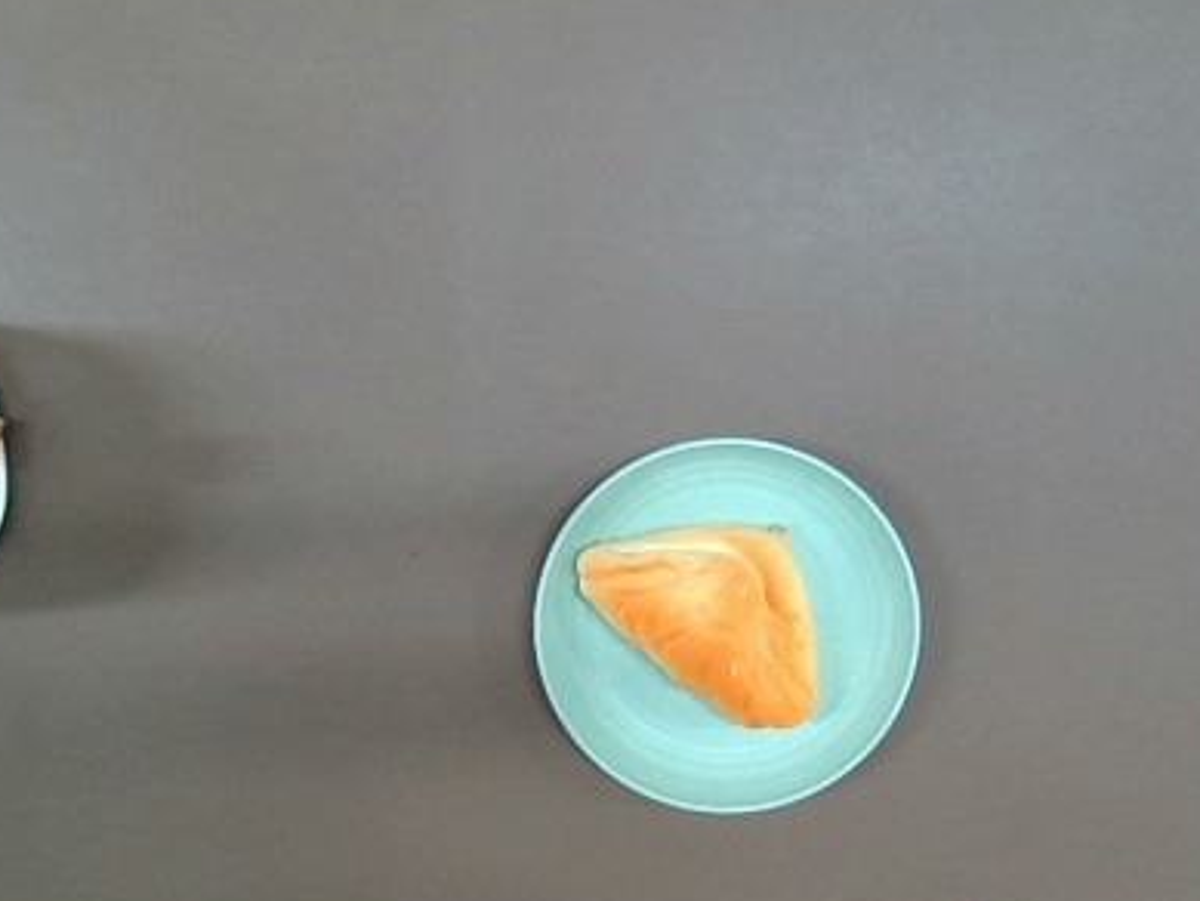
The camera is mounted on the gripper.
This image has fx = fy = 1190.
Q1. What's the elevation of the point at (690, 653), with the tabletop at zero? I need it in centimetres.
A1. It's 4.1 centimetres up.

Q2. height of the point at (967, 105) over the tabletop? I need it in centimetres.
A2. It's 0.0 centimetres up.

